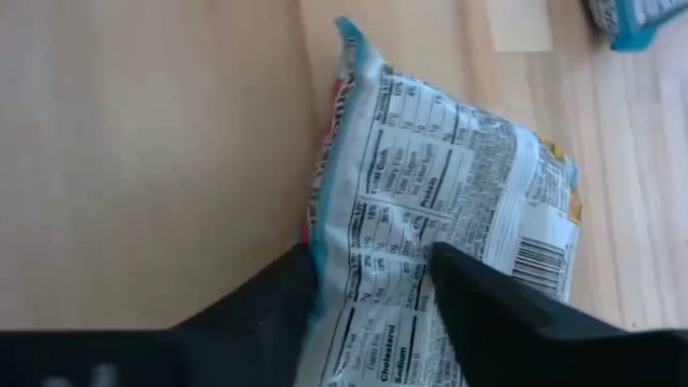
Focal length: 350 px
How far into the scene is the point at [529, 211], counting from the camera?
0.11 meters.
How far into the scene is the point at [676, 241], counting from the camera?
0.22 meters.
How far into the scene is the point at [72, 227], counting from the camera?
0.10 meters.
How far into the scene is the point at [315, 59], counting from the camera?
0.13 meters.
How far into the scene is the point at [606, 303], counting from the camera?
0.19 meters.
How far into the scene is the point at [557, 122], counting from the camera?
0.18 meters.
